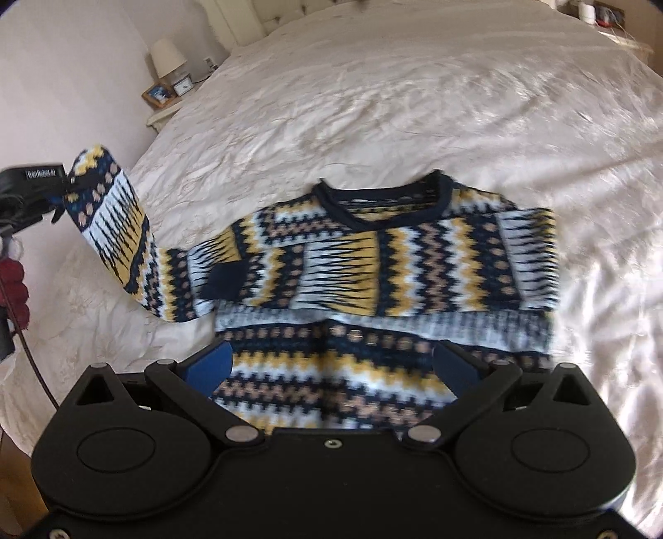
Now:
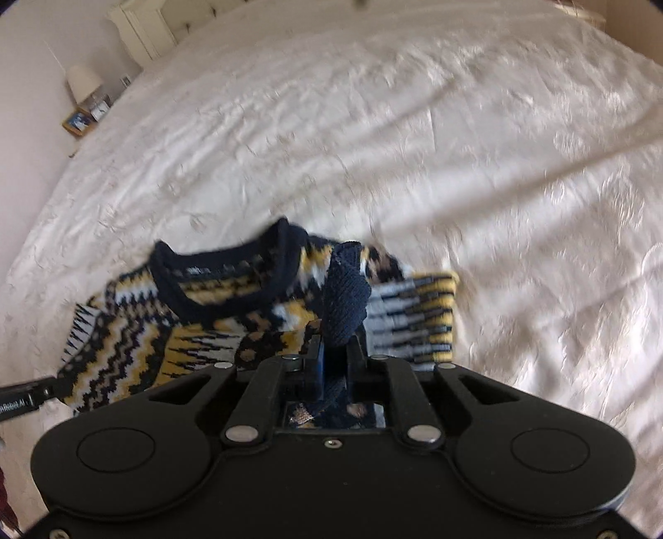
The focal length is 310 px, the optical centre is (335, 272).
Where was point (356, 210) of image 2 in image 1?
[485, 173]
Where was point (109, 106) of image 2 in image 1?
[193, 83]
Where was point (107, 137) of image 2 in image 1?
[210, 105]
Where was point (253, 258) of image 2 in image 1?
[413, 194]
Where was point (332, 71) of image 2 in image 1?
[439, 78]
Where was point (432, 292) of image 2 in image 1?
[543, 216]
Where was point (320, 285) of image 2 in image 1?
[471, 211]
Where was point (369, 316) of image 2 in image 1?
[505, 228]
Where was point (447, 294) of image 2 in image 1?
[551, 219]
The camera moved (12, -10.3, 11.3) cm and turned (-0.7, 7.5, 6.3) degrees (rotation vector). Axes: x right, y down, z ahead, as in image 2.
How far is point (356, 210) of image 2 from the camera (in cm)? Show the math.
In image 1: (485, 173)
Lens distortion: too large to triangulate
Depth by eye ~ 28.5 cm
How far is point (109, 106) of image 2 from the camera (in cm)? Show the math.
In image 1: (193, 83)
Lens distortion: too large to triangulate
Depth by eye ~ 122.6 cm
